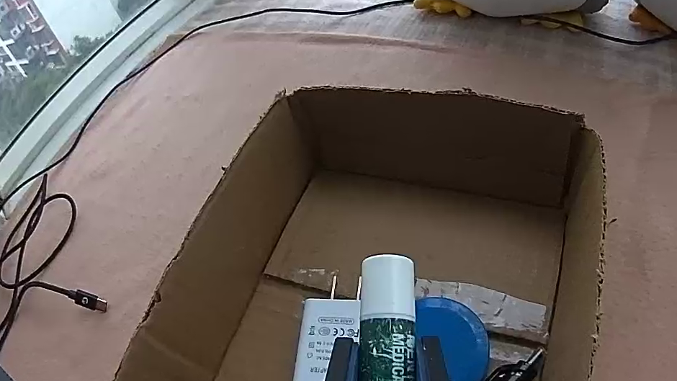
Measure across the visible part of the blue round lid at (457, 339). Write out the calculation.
True size ~ 4.4 cm
Endpoints: (425, 296), (485, 375)
Size in pixels = sqrt((485 - 425)**2 + (375 - 296)**2) = 99 px
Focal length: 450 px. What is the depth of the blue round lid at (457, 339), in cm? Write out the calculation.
Distance = focal length * true size / size in pixels = 450 * 4.4 / 99 = 20.0 cm
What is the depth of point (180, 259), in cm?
18.5
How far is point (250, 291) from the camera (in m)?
0.23
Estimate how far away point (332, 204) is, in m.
0.26
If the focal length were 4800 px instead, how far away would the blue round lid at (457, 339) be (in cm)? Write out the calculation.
Distance = focal length * true size / size in pixels = 4800 * 4.4 / 99 = 213.3 cm
